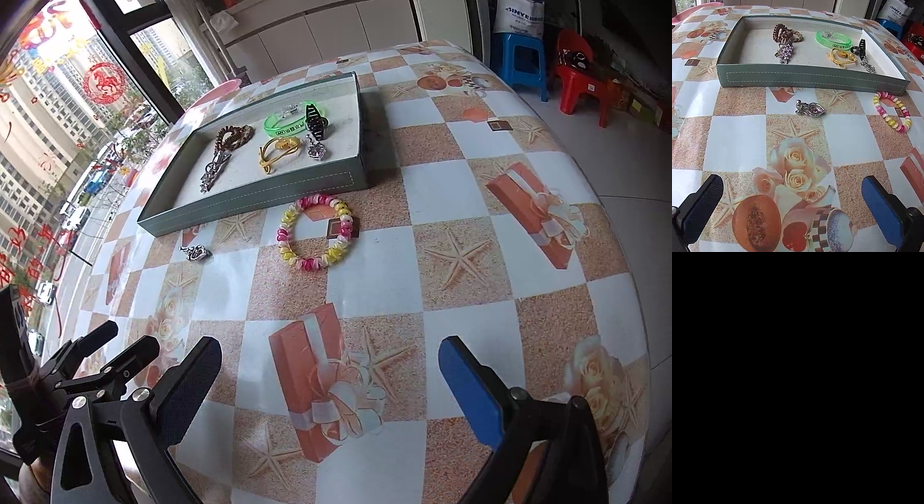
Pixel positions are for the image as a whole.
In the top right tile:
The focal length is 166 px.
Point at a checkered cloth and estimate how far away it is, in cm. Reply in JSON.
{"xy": [735, 138], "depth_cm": 16.2}
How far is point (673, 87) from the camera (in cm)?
19.0
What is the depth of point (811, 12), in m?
0.45
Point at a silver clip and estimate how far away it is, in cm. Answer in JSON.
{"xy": [786, 52], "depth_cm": 24.4}
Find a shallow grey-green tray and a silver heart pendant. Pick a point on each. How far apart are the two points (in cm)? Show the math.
Shallow grey-green tray: pixel (811, 77), depth ≈ 20.1 cm
Silver heart pendant: pixel (811, 109), depth ≈ 18.8 cm
Offset in the image plane ≈ 4.2 cm
Depth offset = 20.1 - 18.8 = 1.3 cm
Straight-line distance = sqrt(offset in the image plane^2 + depth offset^2) = sqrt(4.2^2 + 1.3^2) = 4.4 cm
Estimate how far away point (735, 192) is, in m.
0.13
